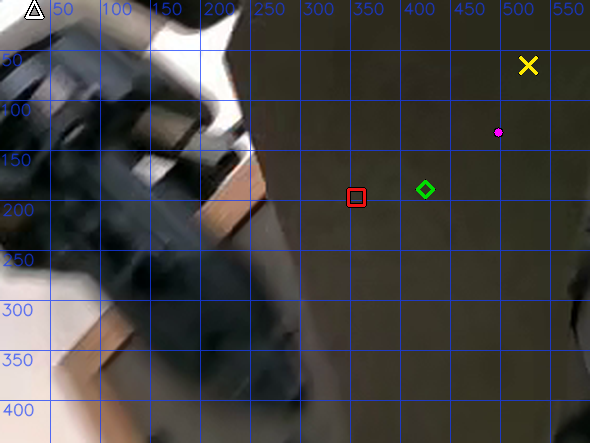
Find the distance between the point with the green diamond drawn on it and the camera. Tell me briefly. 0.105 metres from the camera.
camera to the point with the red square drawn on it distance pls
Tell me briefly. 0.111 metres from the camera.
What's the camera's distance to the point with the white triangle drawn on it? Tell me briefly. 0.196 metres, roughly.
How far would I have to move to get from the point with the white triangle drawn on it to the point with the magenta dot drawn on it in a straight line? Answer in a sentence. That's roughly 0.139 metres.
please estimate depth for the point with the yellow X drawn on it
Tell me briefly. 0.091 metres or so.
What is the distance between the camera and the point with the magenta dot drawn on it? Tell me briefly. Looks like 0.096 metres.
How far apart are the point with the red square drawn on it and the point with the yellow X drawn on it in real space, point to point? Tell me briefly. 0.029 metres or so.
